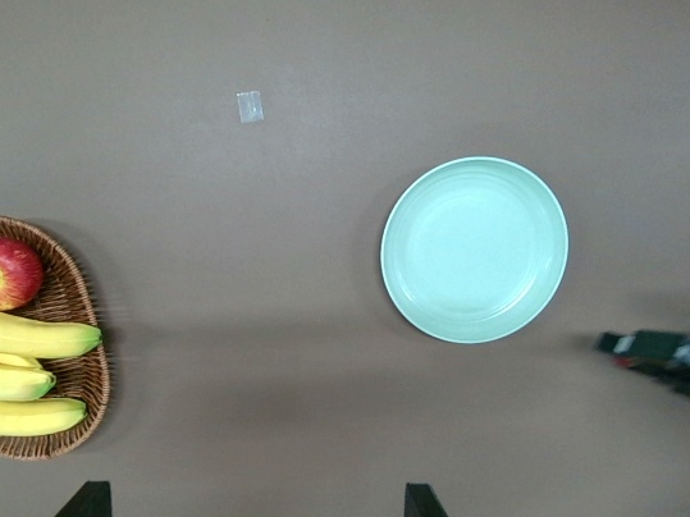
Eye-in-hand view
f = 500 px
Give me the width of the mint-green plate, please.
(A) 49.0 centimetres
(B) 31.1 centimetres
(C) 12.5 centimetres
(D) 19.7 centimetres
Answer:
(D) 19.7 centimetres
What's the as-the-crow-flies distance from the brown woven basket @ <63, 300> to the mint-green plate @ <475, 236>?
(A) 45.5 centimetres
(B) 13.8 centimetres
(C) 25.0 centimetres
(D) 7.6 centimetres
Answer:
(A) 45.5 centimetres
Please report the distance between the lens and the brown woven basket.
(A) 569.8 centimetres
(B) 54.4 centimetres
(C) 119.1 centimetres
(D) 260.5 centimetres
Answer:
(B) 54.4 centimetres
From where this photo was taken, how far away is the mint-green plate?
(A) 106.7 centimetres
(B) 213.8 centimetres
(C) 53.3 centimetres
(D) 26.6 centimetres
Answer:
(C) 53.3 centimetres
